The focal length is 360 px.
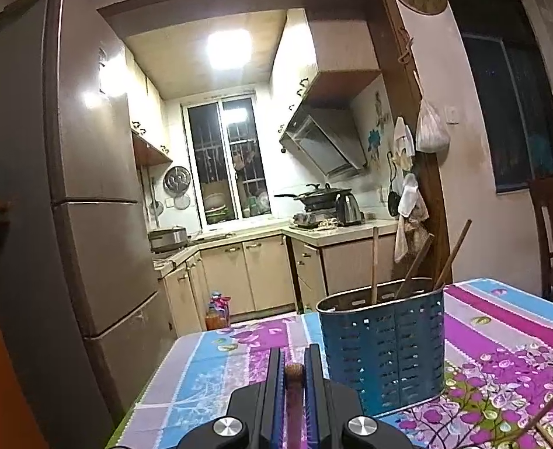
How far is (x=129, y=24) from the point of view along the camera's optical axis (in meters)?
1.573

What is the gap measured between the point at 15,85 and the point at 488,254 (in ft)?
6.906

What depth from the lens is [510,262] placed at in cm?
165.0

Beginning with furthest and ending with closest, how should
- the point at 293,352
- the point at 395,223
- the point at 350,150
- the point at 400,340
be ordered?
the point at 350,150 > the point at 395,223 > the point at 293,352 > the point at 400,340

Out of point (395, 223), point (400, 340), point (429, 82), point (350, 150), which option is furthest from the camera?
point (350, 150)

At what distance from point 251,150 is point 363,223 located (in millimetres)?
1898

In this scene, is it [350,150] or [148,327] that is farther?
[350,150]

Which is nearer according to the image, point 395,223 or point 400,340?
point 400,340

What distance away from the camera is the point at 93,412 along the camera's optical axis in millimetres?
814

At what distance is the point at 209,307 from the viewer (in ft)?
9.434

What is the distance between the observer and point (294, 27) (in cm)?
210.5

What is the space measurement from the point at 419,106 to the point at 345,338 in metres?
1.505

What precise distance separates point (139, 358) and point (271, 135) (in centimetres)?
310.6

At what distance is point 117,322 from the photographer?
3.068 feet

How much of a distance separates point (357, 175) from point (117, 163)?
1.896 meters

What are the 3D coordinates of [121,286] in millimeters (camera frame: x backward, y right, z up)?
(-1025, -478, -183)

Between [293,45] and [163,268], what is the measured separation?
1663mm

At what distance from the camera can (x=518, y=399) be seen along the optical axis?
1.035 ft

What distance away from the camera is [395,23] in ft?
5.093

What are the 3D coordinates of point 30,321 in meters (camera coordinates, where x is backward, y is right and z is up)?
(-0.797, -0.686, -0.246)

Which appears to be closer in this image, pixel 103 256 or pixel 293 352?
pixel 293 352

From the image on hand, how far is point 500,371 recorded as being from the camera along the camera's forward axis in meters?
0.386

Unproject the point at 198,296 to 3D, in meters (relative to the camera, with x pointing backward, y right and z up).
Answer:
(-2.612, -0.589, -0.534)
